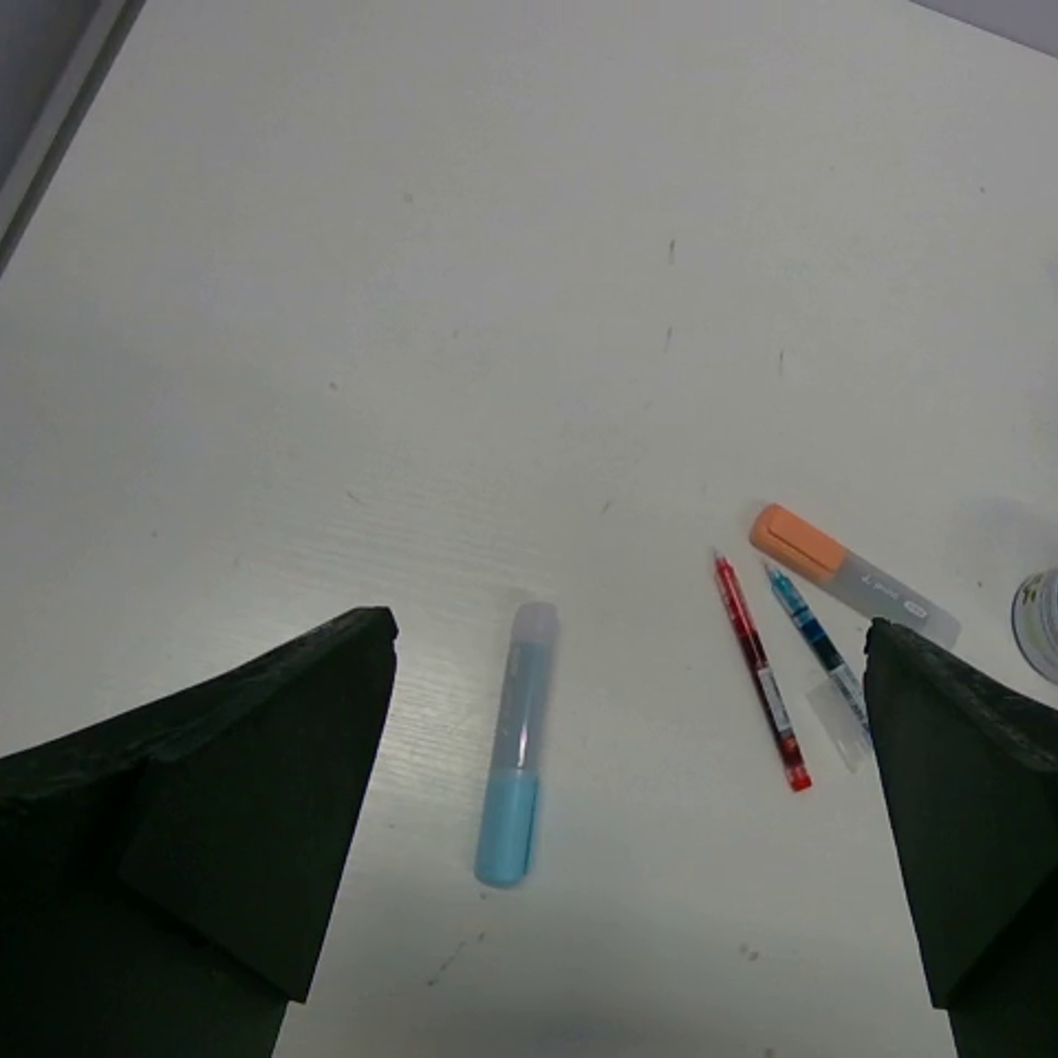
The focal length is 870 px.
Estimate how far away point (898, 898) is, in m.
0.399
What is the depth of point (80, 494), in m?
0.363
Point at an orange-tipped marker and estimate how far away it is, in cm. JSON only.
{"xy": [847, 574], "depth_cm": 43.0}
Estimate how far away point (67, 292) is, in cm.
38.8
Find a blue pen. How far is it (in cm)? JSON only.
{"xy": [814, 631], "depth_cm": 42.3}
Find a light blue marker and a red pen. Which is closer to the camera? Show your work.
Light blue marker: pixel (510, 752), depth ~ 36.4 cm
Red pen: pixel (768, 697), depth ~ 40.5 cm
Compare the depths: 36.4 < 40.5
Closer to the camera: light blue marker
